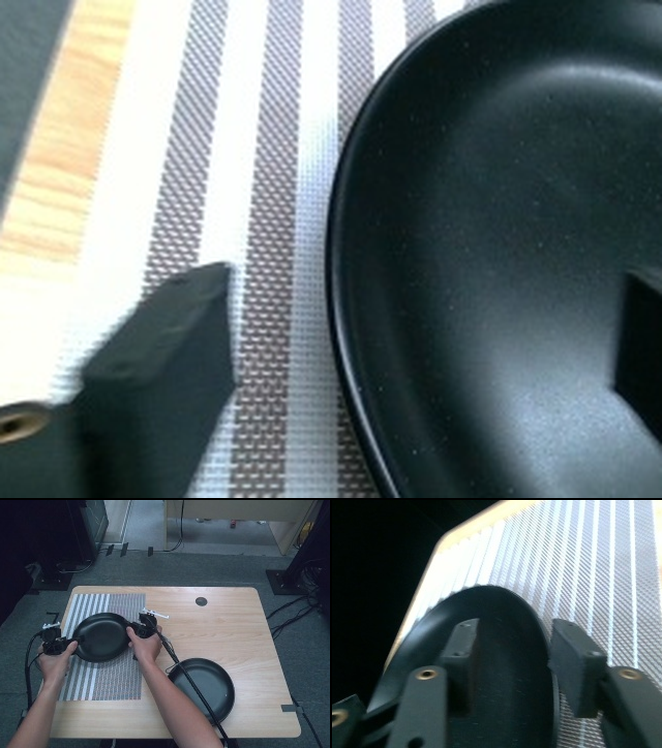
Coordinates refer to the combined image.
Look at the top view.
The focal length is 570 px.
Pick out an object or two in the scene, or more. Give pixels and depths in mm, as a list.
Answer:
- plate (608, 161): 174 mm
- placemat (268, 111): 164 mm

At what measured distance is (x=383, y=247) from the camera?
13.6cm

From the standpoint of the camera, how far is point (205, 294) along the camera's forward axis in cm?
8.5

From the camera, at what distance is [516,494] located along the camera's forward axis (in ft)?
0.408

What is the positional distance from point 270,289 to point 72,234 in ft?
0.157

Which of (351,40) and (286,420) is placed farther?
(351,40)

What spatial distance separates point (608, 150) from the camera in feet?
0.576

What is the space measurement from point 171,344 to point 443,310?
8.4 centimetres

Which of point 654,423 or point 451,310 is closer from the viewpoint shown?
point 654,423

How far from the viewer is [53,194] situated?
0.142 meters

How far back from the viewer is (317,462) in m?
0.123

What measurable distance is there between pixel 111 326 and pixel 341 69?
10.1 centimetres

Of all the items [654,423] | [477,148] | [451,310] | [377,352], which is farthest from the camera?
[477,148]

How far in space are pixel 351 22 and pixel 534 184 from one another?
0.079m

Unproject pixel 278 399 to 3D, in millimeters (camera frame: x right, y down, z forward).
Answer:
(-12, 34, 128)

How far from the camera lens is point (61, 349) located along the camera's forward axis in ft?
0.412

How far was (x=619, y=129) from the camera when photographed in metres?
0.179

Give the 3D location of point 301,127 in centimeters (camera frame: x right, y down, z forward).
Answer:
(-0.8, -3.4, 16.4)
